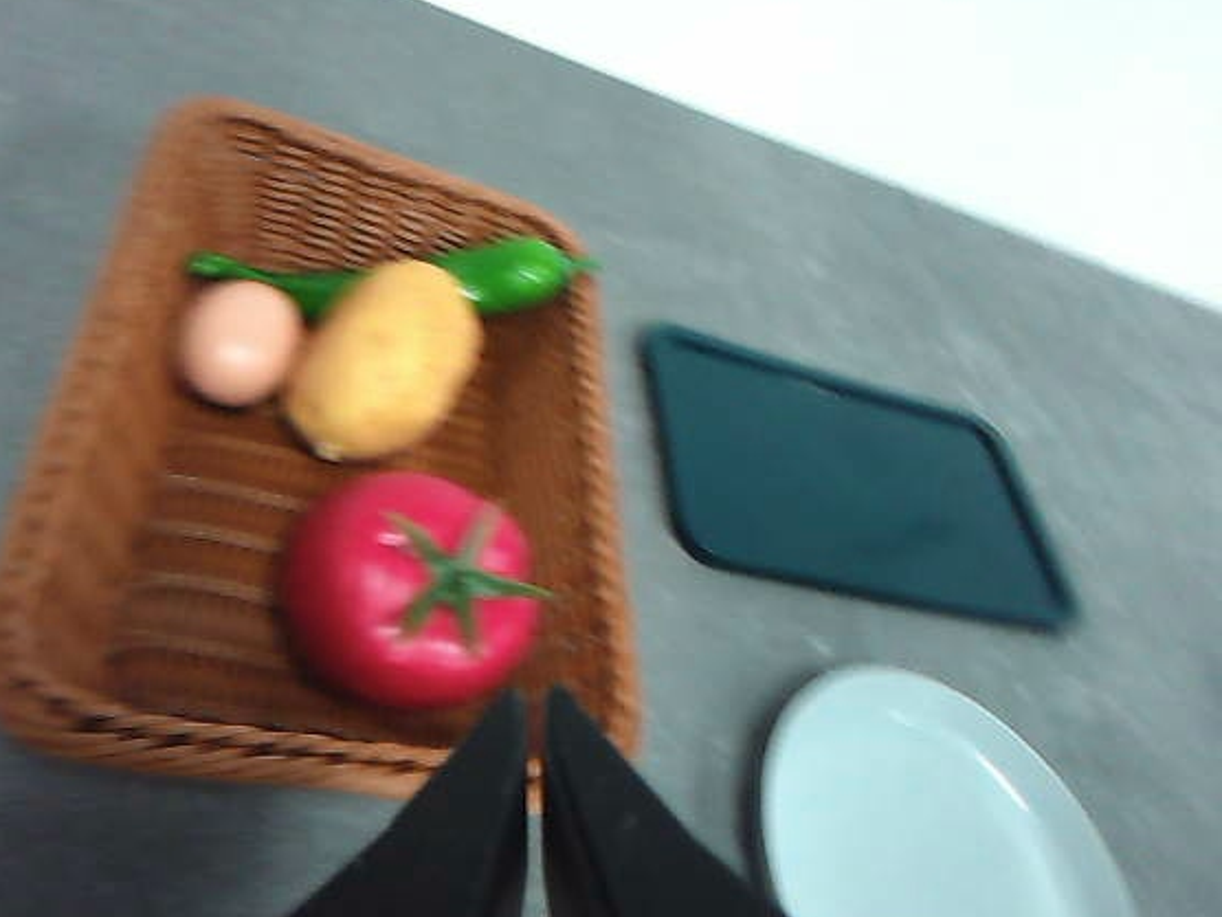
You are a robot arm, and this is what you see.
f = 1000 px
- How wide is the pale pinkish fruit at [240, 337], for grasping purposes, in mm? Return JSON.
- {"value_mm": 41}
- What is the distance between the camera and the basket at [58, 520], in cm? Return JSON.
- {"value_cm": 28.4}
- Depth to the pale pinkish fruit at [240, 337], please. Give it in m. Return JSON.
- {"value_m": 0.371}
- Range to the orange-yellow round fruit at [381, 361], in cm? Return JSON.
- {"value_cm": 36.4}
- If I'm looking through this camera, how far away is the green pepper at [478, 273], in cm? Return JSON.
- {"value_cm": 44.0}
